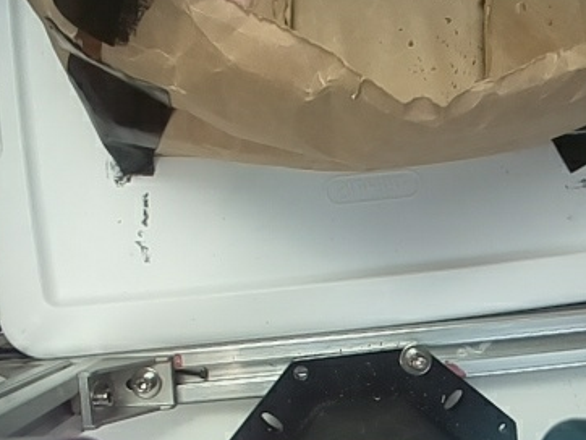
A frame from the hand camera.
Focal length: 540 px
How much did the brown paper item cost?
Can't tell from the photo
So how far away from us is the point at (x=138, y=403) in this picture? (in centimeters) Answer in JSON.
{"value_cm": 25.8}
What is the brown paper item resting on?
A white plastic surface
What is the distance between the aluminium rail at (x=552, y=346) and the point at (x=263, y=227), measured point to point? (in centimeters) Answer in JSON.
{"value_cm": 16.2}
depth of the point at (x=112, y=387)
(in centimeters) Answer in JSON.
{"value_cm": 25.9}
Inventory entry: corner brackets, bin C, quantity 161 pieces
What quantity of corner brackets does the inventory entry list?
The entry lists 161 pieces.
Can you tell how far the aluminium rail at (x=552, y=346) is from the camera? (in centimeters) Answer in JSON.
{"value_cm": 26.3}
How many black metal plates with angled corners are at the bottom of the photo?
There is one black metal plate.
